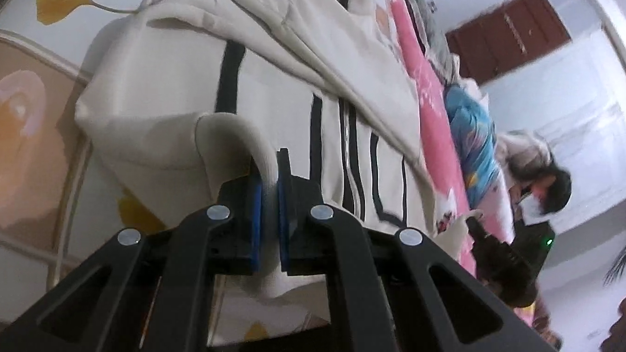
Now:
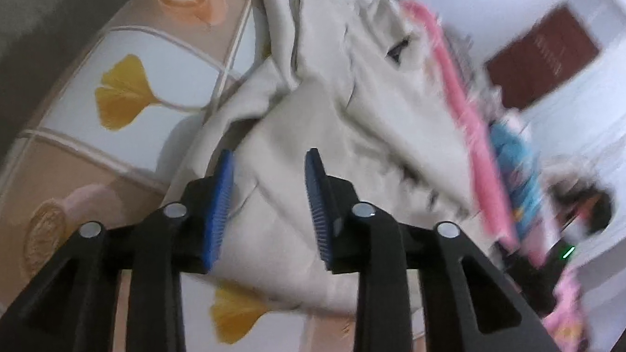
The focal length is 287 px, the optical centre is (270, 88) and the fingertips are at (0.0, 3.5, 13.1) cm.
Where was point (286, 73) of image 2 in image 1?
out of view
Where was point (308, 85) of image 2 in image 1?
[239, 1]
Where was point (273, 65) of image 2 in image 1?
out of view
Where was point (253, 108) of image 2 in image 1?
[177, 9]
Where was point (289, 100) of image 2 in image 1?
[217, 11]
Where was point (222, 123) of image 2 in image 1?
[145, 20]
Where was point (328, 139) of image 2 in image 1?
[256, 54]
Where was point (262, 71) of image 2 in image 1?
out of view
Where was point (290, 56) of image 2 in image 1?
out of view
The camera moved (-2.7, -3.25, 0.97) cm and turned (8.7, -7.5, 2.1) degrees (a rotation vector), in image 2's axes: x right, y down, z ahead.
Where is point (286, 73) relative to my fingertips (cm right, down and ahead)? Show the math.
Same point in image 1: out of view, so can't triangulate
Depth by eye ~ 21.4 cm
Right of the camera = (x - centre x) * depth / focal length = (286 - 270) * 21.4 / 287 = 1.2 cm
Down from the camera = (y - centre y) * depth / focal length = (73 - 88) * 21.4 / 287 = -1.1 cm
From the fingertips = (right, down, depth) - fingertips = (1.2, -1.1, 21.4) - (0.0, 3.5, 13.1) = (1.2, -4.6, 8.3) cm
Would closing now pinch that exact spot? no
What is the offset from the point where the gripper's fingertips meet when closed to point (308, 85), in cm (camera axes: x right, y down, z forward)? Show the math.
Same point in image 1: (239, 1)
Lens distortion: too large to triangulate
Depth by eye ~ 21.1 cm
Right of the camera = (x - centre x) * depth / focal length = (308 - 270) * 21.1 / 287 = 2.8 cm
Down from the camera = (y - centre y) * depth / focal length = (85 - 88) * 21.1 / 287 = -0.2 cm
From the fingertips = (right, down, depth) - fingertips = (2.8, -0.2, 21.1) - (0.0, 3.5, 13.1) = (2.8, -3.7, 8.0) cm
Would closing now pinch that exact spot? no
